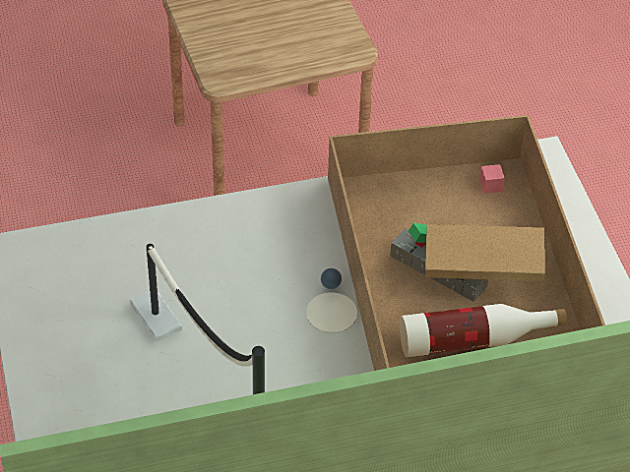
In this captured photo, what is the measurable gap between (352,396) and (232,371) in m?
0.743

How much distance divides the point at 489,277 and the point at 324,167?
1361mm

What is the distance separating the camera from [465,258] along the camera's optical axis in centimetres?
303.9

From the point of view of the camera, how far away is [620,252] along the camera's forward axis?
4.158 m

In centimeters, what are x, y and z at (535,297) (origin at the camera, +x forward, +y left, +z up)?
(310.2, -41.3, -11.6)

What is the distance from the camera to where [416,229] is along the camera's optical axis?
10.190 ft

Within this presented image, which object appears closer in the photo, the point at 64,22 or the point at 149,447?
the point at 149,447

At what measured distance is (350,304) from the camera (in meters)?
3.081

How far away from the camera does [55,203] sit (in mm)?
4233

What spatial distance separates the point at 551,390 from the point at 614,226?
6.243 ft

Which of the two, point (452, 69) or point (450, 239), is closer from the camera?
point (450, 239)

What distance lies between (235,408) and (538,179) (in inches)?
46.95

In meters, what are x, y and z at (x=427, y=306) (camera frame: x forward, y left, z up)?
(3.083, -0.210, -0.131)

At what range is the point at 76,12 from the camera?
4.730 meters

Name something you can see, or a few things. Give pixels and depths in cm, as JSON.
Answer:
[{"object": "block", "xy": [491, 178], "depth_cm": 325.3}, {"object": "bottle", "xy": [471, 327], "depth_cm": 296.2}]

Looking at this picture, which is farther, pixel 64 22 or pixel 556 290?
pixel 64 22

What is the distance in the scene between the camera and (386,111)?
4482mm

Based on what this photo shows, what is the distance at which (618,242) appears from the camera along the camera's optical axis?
418.0 centimetres
